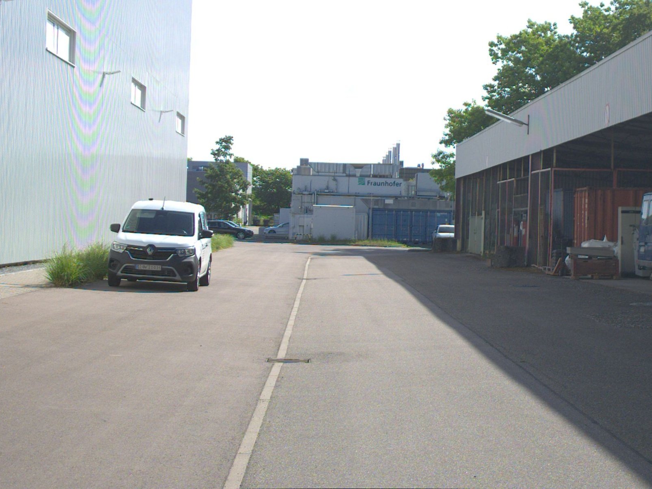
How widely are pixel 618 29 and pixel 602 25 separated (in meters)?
0.96

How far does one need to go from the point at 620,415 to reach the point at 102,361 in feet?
19.3

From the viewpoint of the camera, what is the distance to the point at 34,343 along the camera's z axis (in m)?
16.1

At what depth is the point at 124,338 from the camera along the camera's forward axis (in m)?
17.2

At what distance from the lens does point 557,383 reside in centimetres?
1319

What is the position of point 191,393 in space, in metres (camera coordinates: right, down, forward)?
(-1.20, 1.31, 12.45)

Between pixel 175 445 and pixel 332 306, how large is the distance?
52.4ft

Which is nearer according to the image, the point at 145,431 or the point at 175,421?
the point at 145,431

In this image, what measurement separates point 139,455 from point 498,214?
55581 mm

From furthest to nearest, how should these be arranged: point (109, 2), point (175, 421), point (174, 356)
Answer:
1. point (109, 2)
2. point (174, 356)
3. point (175, 421)

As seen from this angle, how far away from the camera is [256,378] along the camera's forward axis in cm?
1381

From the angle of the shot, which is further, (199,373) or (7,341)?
(7,341)

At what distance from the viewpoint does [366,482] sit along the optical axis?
323 inches

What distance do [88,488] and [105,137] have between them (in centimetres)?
3688

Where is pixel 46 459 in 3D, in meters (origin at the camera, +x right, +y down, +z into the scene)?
(-1.72, 1.32, 8.63)

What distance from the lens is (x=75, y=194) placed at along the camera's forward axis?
39.2m

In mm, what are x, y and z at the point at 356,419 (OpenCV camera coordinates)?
(237, 1358, 10918)

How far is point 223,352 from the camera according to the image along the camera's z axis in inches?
641

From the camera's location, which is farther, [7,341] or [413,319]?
[413,319]

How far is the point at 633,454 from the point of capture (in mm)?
9129

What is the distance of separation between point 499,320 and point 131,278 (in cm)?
932

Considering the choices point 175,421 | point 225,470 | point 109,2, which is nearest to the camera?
point 225,470

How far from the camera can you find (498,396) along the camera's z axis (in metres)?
12.2
